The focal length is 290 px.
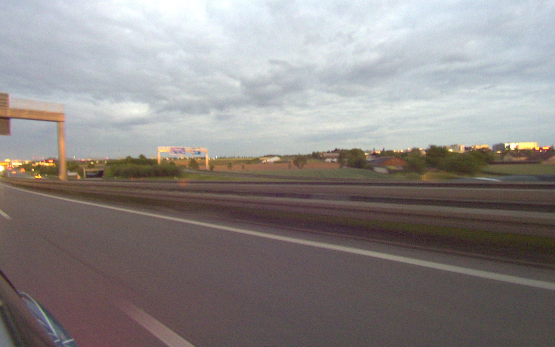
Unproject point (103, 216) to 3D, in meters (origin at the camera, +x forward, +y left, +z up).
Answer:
(11.59, 6.84, -1.70)

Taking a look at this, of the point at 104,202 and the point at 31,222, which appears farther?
the point at 104,202

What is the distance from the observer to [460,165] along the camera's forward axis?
78.3 m

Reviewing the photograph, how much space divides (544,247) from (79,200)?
950 inches

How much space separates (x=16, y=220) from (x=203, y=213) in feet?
21.2

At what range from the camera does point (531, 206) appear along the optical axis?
6.99 metres

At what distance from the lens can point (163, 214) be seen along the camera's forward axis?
38.5 ft

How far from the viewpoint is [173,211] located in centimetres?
1343

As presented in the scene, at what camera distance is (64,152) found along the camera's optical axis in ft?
106

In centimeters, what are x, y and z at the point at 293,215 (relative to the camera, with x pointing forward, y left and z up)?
(955, -66, -137)

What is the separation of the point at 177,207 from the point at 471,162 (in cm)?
8890

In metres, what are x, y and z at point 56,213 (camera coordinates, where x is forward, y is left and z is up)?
(12.52, 9.43, -1.73)

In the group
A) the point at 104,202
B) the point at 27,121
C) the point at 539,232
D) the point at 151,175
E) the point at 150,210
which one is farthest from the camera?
the point at 151,175

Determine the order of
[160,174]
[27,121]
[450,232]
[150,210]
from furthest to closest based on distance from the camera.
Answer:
[160,174]
[27,121]
[150,210]
[450,232]

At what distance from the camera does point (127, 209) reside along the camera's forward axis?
46.3ft

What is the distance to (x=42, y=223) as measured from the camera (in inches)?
378

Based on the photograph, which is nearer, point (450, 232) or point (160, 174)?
point (450, 232)

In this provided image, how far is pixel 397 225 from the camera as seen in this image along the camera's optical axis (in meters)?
7.15

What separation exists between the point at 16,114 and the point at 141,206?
25688 mm

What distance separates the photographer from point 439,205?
8.27m

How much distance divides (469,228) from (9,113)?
39.2m

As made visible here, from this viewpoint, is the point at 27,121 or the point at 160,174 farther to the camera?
the point at 160,174

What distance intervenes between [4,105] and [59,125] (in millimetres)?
4781
